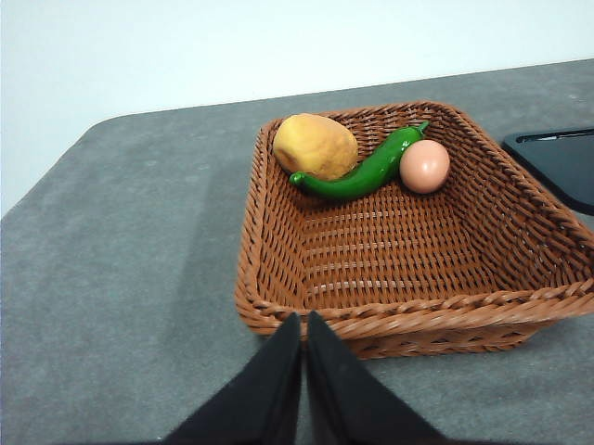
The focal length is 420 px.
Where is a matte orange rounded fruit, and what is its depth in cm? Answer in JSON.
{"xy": [316, 146], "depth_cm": 34.9}
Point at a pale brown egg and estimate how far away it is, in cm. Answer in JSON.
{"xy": [426, 166], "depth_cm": 36.0}
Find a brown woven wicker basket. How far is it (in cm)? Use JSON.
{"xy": [389, 324], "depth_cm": 19.5}
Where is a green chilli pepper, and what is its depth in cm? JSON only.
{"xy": [362, 171], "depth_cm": 37.9}
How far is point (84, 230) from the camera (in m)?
0.406
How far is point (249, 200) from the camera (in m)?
0.301
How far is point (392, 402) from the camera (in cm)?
7.6
